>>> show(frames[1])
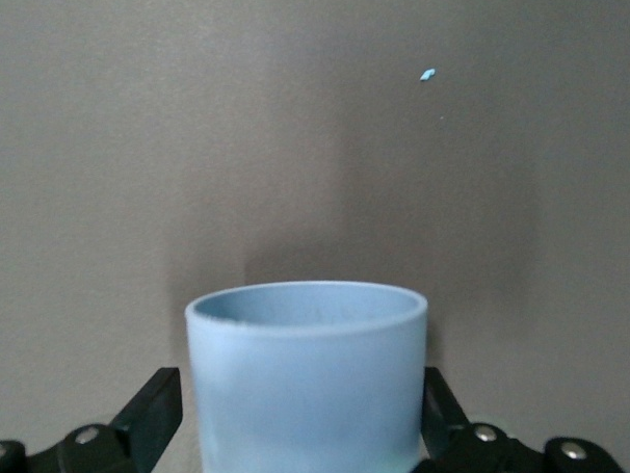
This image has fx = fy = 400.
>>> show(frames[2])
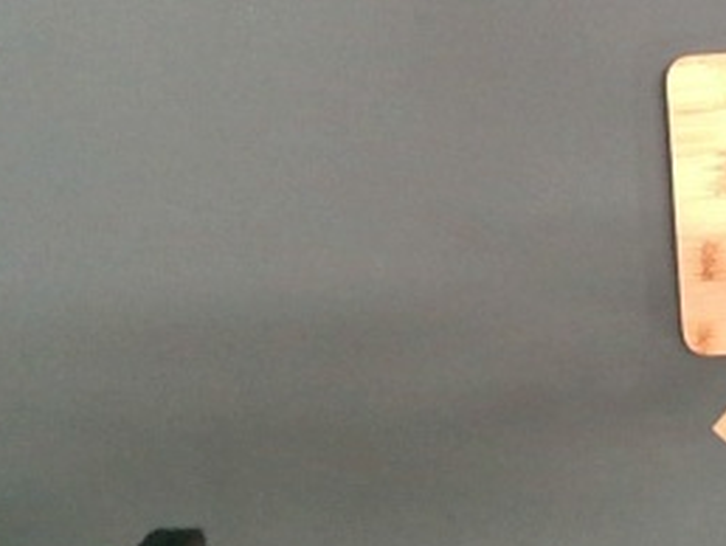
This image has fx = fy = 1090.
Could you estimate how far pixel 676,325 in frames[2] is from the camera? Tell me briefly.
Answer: I'd say 22.7 in.
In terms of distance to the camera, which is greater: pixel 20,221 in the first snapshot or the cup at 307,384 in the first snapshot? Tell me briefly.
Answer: Pixel 20,221 in the first snapshot.
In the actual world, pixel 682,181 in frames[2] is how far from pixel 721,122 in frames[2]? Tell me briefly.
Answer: Around 1.5 in, point to point.
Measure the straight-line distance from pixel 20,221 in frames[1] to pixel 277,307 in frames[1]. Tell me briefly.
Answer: That's roughly 4.7 in.
